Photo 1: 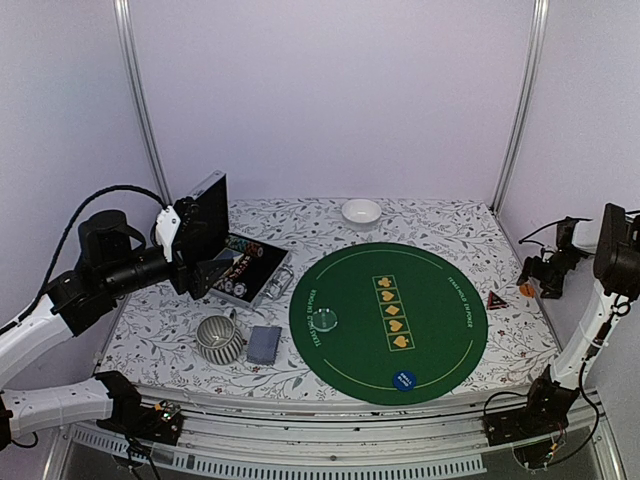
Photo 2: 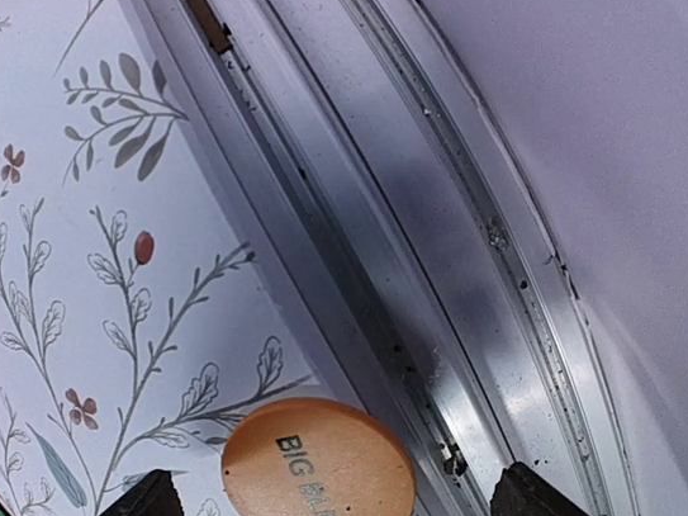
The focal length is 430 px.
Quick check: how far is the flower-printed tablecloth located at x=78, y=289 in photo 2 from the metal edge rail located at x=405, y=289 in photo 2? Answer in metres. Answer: 0.086
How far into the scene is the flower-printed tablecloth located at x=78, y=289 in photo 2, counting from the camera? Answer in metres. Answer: 0.100
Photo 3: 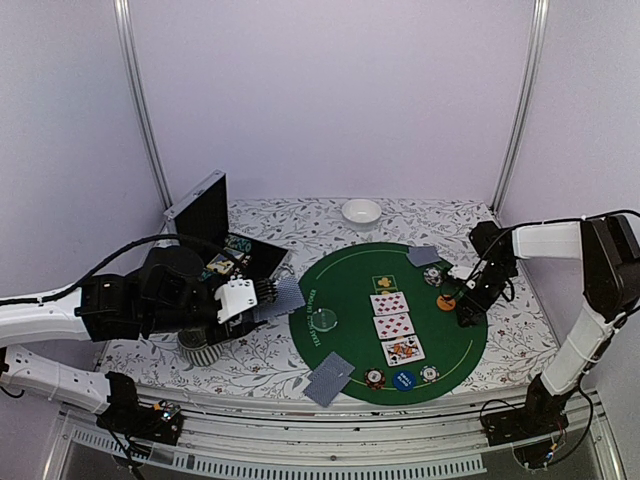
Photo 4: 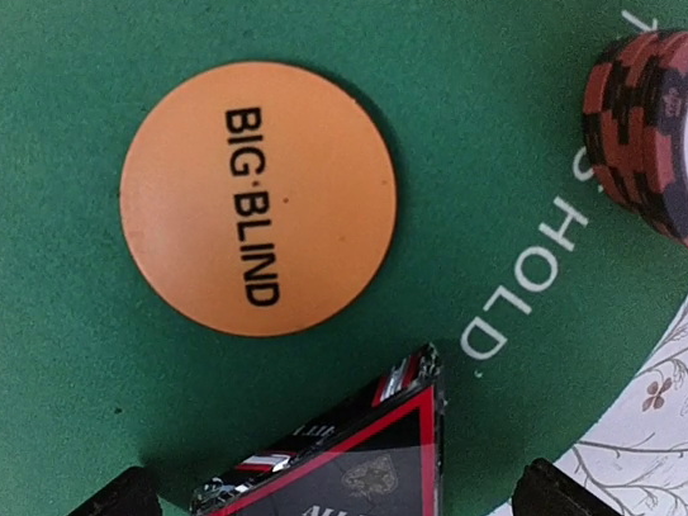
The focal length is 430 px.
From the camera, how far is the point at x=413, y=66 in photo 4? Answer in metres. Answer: 0.069
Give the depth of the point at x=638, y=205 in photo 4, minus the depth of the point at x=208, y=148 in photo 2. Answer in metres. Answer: -0.028
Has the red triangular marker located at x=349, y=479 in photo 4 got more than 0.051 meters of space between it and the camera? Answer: yep
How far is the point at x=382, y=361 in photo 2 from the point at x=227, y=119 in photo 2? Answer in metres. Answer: 0.075
